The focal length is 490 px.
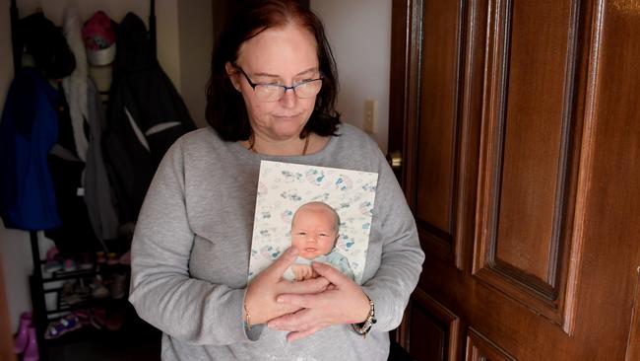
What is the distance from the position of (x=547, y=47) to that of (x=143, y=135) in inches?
81.0

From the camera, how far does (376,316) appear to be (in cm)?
84

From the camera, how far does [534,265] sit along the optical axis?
892 millimetres

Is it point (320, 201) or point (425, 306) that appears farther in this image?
point (425, 306)

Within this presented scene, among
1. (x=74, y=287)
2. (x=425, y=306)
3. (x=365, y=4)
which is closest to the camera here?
(x=425, y=306)

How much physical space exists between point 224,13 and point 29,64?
3.49ft

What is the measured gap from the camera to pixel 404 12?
4.16 ft

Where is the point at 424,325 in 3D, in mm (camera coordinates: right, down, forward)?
(274, 379, 1286)

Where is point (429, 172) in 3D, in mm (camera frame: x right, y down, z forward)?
(269, -20, 1206)

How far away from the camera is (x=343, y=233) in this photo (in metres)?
0.79

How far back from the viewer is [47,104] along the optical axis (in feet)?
7.32

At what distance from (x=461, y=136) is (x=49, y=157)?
6.49 ft

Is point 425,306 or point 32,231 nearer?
point 425,306

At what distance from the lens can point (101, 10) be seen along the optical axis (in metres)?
2.57

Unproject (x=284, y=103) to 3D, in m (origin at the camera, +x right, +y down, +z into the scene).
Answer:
(-0.06, -0.13, 0.84)

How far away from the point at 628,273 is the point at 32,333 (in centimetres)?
250

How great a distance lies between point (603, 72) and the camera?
72 centimetres

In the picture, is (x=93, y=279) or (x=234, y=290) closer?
(x=234, y=290)

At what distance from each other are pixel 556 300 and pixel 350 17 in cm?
112

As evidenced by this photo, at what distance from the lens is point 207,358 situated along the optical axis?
2.94ft

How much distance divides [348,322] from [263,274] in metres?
0.17

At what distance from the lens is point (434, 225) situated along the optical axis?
1.21 m

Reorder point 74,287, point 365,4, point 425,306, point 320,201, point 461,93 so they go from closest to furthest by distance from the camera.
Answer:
point 320,201, point 461,93, point 425,306, point 365,4, point 74,287
